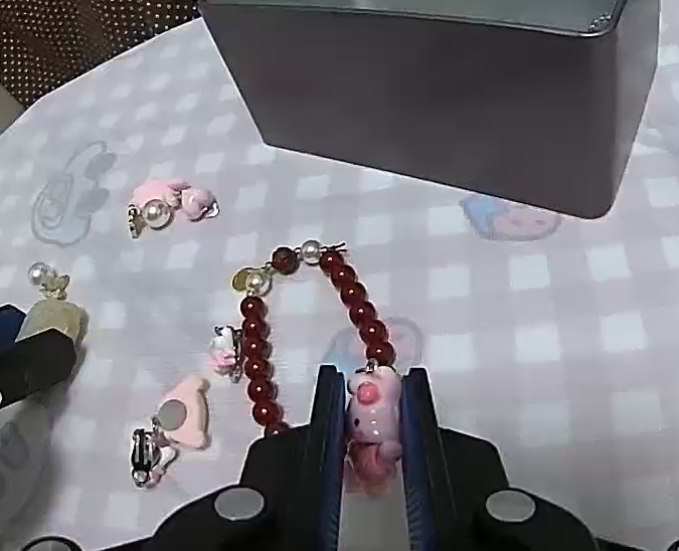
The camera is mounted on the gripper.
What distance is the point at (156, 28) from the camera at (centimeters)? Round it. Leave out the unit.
63
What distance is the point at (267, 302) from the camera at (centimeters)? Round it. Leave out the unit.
20
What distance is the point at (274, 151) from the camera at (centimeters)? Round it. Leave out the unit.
25
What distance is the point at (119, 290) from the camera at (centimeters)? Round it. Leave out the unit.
23
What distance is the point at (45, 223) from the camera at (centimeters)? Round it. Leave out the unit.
27
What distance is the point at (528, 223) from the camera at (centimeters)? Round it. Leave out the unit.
19
